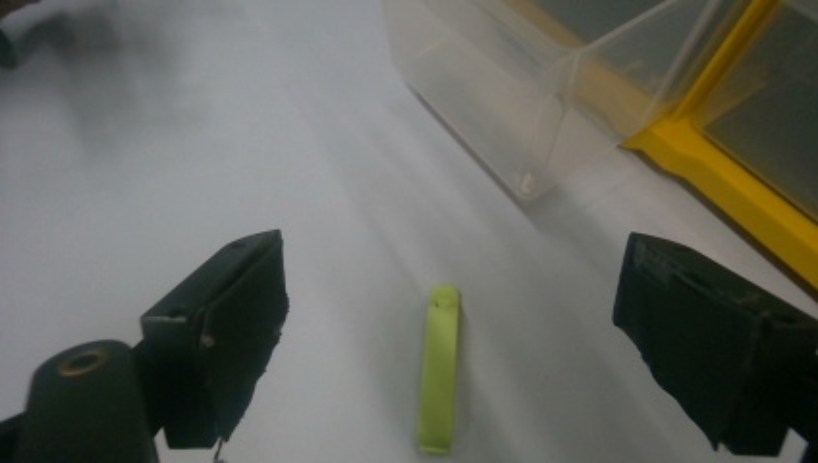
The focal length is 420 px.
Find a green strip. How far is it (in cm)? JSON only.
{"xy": [435, 419], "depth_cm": 15.8}
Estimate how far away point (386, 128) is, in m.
0.24
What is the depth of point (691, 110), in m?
0.19
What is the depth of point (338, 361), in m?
0.18
